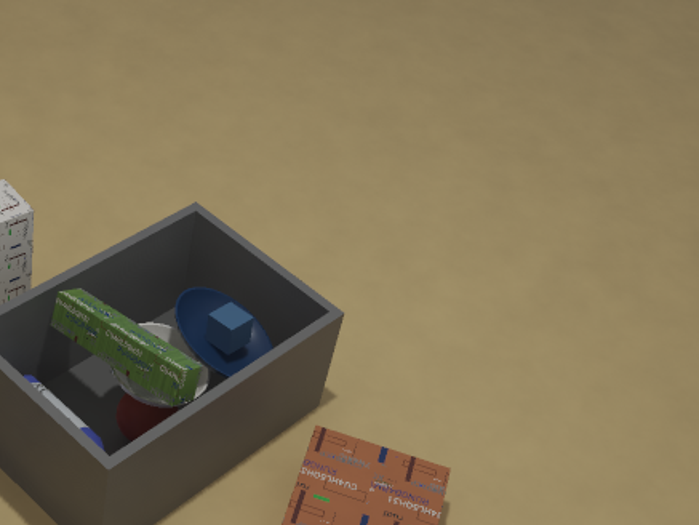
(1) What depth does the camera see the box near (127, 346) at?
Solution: ~1.40 m.
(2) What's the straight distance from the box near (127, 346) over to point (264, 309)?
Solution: ~0.25 m.
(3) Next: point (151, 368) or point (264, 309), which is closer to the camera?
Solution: Point (151, 368).
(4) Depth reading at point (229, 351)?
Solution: ~1.51 m.
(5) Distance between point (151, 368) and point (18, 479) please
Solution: ~0.22 m.
